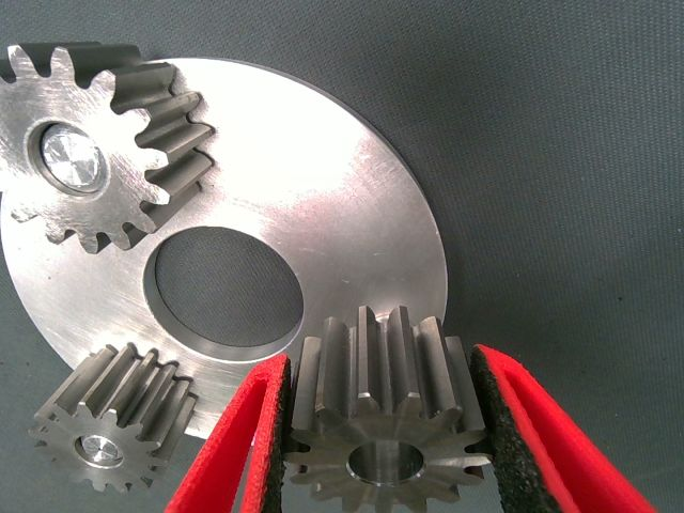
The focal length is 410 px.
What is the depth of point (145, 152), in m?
0.080
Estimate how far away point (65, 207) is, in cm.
8.7
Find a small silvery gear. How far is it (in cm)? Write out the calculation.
Position in the image: (112, 424)
Endpoints: (69, 375), (167, 461)
Size in pixels = √((167 - 69)² + (461 - 375)²) = 130 px
Physical size ≈ 4.1 cm
Depth = focal length · physical size / size in pixels = 410 · 4.1 / 130 = 12.9 cm
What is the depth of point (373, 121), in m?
0.106
